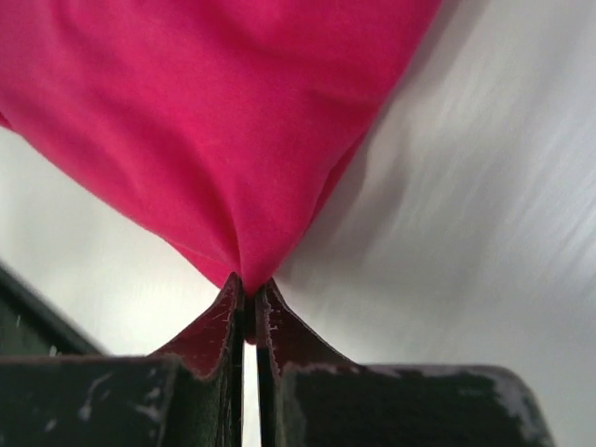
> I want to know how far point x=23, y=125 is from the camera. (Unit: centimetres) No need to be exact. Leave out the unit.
19
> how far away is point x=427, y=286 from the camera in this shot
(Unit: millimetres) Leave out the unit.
128
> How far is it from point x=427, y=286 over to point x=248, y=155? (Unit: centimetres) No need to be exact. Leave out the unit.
7
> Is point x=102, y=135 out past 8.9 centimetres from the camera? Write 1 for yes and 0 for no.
1
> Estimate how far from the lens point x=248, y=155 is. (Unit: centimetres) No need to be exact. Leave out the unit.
13
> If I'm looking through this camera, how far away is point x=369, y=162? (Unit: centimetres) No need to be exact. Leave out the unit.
13
